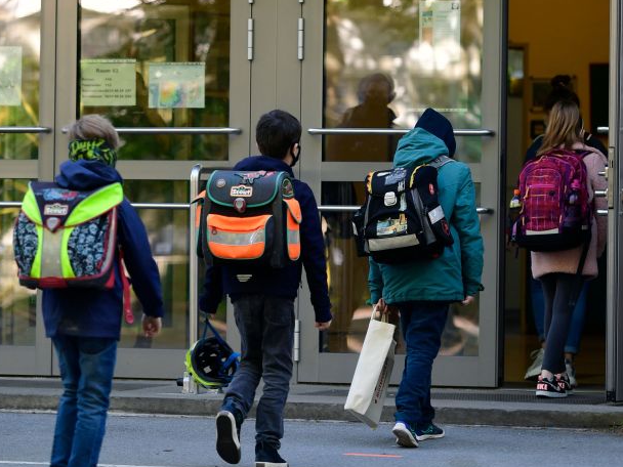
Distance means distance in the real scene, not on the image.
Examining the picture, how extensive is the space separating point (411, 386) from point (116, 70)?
5.41 metres

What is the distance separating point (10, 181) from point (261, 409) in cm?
719

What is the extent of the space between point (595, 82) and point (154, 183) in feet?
39.4

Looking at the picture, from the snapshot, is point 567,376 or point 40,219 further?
point 567,376

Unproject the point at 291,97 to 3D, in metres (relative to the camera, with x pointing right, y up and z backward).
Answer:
(-0.13, 0.90, -22.35)

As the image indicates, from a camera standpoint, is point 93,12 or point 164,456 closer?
point 164,456

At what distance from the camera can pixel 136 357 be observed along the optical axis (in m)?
23.0

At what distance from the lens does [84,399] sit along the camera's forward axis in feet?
44.6

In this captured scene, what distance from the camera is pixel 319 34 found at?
2229cm

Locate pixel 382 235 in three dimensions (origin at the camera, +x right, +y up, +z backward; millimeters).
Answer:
(380, -8, -17959)

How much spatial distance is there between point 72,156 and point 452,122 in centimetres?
849

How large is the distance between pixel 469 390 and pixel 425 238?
4.51 metres

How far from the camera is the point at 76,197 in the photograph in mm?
13547

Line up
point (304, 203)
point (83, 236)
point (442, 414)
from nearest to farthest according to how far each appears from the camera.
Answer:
point (83, 236) → point (304, 203) → point (442, 414)

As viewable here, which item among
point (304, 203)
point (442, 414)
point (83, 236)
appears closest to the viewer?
point (83, 236)

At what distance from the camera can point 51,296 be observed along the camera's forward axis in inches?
544

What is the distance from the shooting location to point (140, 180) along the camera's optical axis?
75.2 ft

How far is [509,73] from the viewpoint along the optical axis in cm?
3438

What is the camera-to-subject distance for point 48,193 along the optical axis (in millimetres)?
13624

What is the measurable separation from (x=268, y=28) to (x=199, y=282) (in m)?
1.82

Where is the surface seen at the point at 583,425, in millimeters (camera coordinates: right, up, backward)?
(1623, -1147, -20073)

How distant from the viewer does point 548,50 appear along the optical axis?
34.7 metres

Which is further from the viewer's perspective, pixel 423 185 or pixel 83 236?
pixel 423 185
